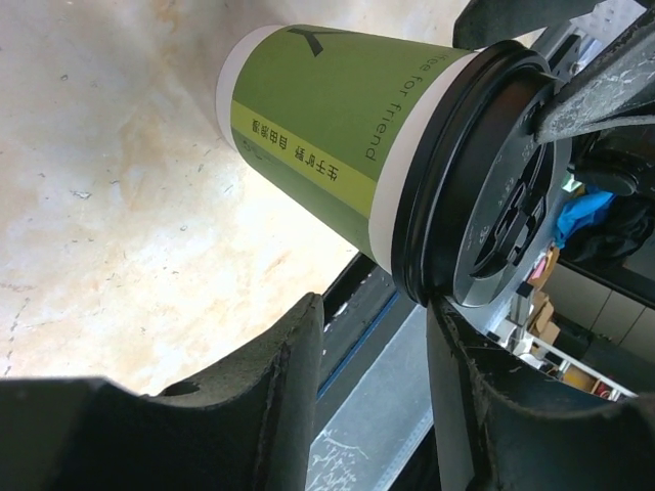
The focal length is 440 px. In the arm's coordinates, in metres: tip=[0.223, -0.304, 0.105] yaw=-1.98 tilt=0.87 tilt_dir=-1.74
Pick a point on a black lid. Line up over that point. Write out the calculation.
Black lid: at (488, 184)
Spot straight below the gripper: (206, 196)
Offset right in the image ≈ 0.018 m
Offset up in the image ≈ 0.048 m
Image right, in the arm's axes = (cos(yaw), sin(yaw)) = (cos(-1.98), sin(-1.98)) = (-0.398, -0.917)
Image up, in the arm's axes = (-sin(yaw), cos(yaw)) = (0.917, -0.398)
Move = offset right × image right + offset up × image up = 0.018 × (-0.398, -0.917) + 0.048 × (0.917, -0.398) = (0.037, -0.036) m
New position = tip + move = (0.223, -0.304) + (0.037, -0.036) = (0.260, -0.340) m
Distance to move = √(0.037² + (-0.036)²) = 0.052 m
Lined up to begin with (within 0.02 m)? 0.052 ≥ 0.02, so no
